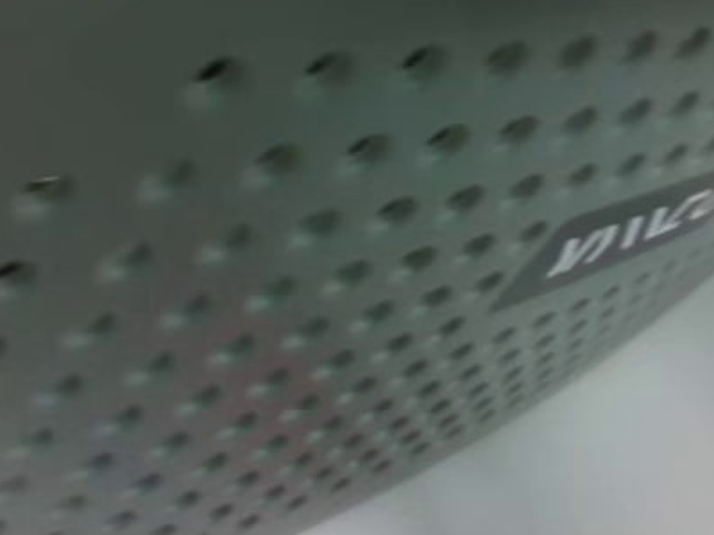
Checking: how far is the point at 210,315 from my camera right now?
Roughly 10.6 cm.

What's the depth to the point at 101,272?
Roughly 8.9 cm.

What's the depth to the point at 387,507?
Roughly 24.0 cm.

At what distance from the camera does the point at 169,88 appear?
Roughly 7.5 cm.

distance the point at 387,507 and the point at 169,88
Roughly 17.9 cm.

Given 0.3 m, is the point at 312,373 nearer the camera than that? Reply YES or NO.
YES.

